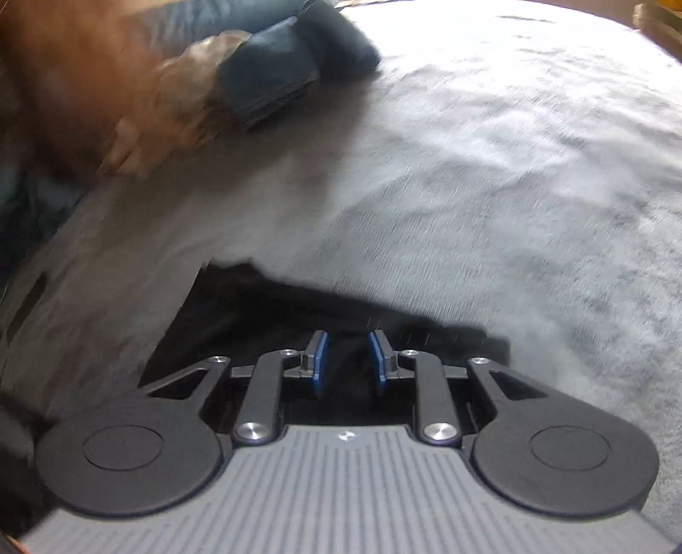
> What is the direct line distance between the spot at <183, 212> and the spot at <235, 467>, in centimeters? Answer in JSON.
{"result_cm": 35.5}
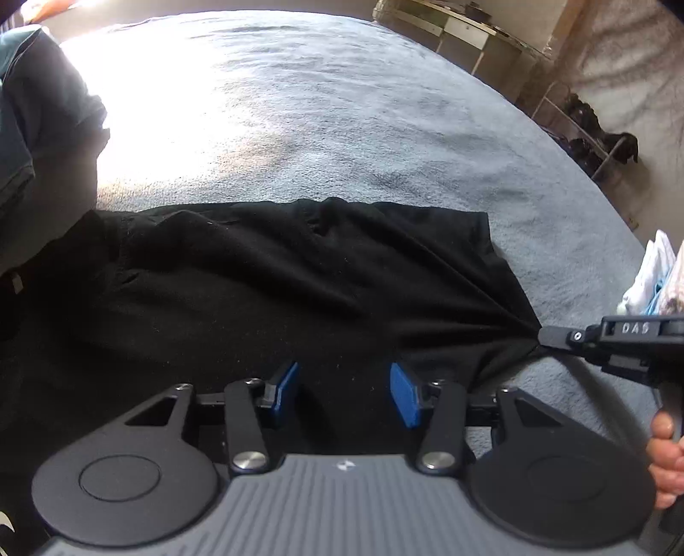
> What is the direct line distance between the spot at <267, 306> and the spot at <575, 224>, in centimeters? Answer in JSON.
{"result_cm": 41.2}
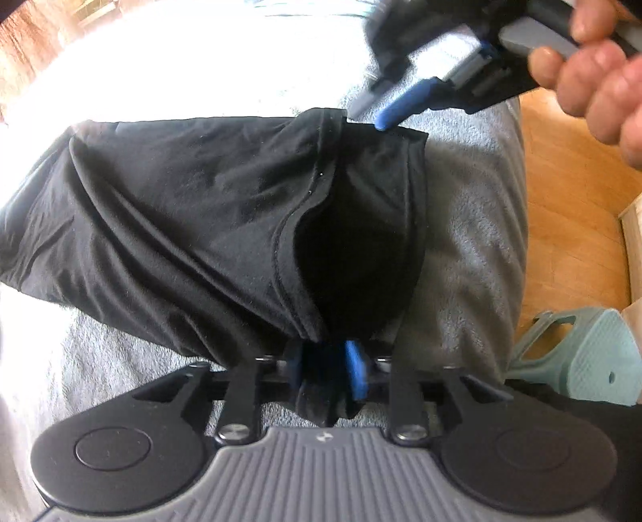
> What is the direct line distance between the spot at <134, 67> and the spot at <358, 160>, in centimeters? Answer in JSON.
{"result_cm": 40.8}
